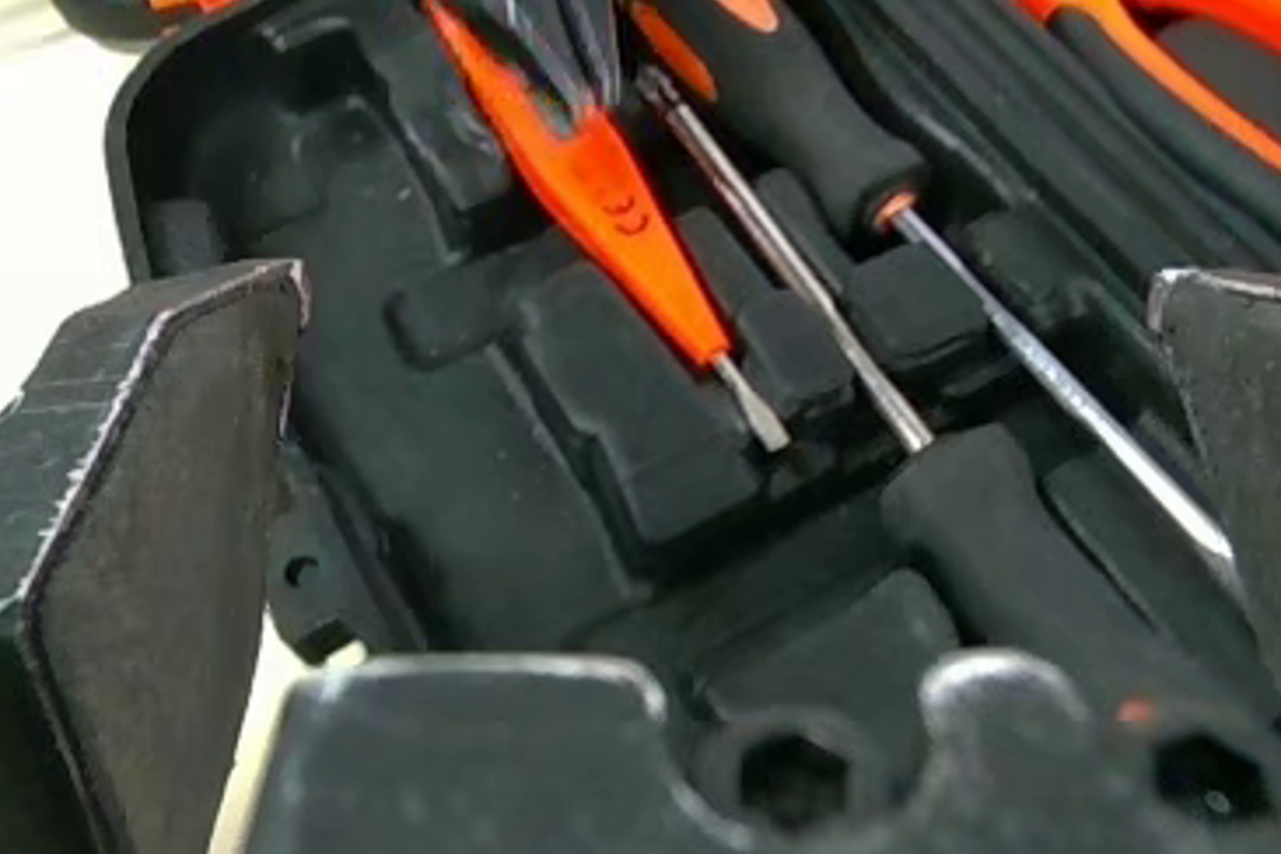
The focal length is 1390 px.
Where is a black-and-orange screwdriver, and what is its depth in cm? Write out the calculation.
Location: (582, 176)
Edge pixels: (580, 240), (650, 194)
Apparent size = √((650 - 580)² + (240 - 194)²) = 84 px
True size ≈ 1.4 cm
Depth = focal length × true size / apparent size = 1390 × 1.4 / 84 = 23.2 cm
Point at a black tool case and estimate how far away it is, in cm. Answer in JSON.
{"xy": [523, 481], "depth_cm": 22.5}
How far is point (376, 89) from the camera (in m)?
0.266
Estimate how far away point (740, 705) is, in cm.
18.3
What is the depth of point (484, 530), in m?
0.220
